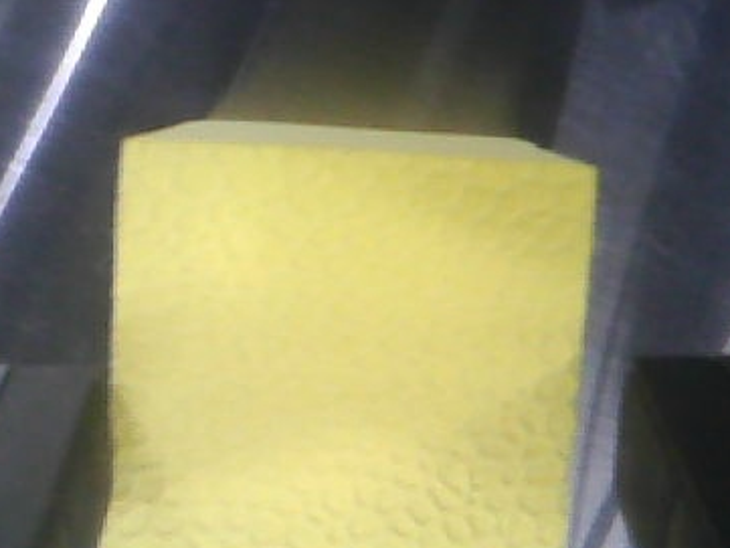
**From the camera, how far is the spot at pixel <312, 476>?**
11.8cm

**nearer the camera? the spot at pixel <249, 522> or the spot at pixel <532, 37>**
the spot at pixel <249, 522>

**What's the distance from my viewpoint to the spot at pixel <322, 464>?**
11.7cm

**what depth is the spot at pixel <17, 94> at**
17.0cm

**At what distance from the camera does the spot at pixel <249, 79> appear?**
17.0cm

**Estimate the distance between the camera and the spot at pixel <156, 122>.**
17.1cm

